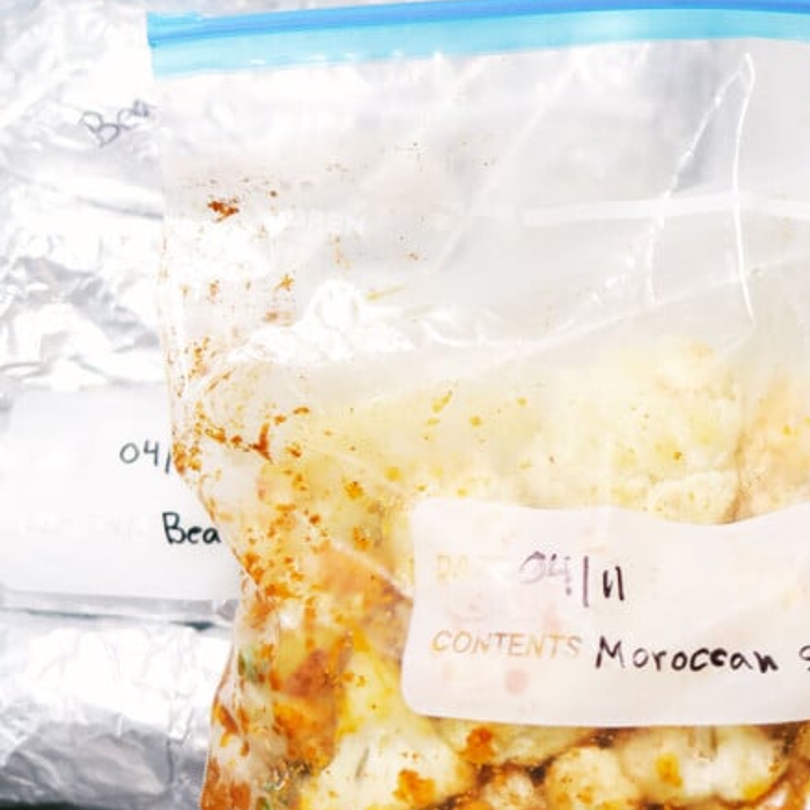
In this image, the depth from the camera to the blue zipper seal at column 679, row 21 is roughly 30.7 in.
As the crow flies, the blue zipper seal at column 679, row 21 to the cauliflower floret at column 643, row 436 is 4.3 in.
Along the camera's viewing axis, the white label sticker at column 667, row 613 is 29.6 in out.
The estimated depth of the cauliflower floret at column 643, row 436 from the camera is 29.8 in.
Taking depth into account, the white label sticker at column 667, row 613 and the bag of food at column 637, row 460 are 1.5 in apart.
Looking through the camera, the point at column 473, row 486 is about 29.7 in away.
